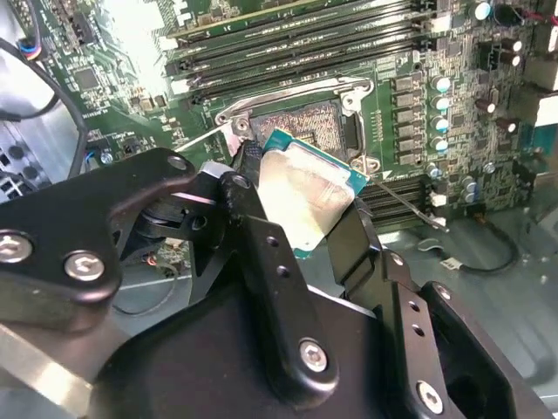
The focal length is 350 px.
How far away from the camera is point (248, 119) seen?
22.1 cm

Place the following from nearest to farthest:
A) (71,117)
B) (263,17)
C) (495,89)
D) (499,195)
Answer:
(263,17) < (495,89) < (71,117) < (499,195)

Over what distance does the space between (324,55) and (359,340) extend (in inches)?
6.81

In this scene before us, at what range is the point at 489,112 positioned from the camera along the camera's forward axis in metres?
0.212

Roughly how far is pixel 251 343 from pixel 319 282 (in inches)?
7.54

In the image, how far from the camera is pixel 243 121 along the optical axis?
220mm

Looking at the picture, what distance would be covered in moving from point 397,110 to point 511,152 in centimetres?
9.3

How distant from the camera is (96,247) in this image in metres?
0.064

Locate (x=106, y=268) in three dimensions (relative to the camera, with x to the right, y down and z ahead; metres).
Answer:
(-0.031, 0.011, 0.062)

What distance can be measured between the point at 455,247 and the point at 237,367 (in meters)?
0.234

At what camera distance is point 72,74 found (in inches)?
8.31

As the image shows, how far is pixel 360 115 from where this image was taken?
219 mm

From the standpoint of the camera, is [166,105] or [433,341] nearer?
[433,341]

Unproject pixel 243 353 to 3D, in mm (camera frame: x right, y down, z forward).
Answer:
(-6, 27, 64)

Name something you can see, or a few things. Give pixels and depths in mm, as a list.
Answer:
- cpu [306,188]: 140 mm

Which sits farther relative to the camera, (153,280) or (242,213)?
(153,280)

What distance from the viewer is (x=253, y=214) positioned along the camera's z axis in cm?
9.7

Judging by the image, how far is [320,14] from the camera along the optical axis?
0.629 feet
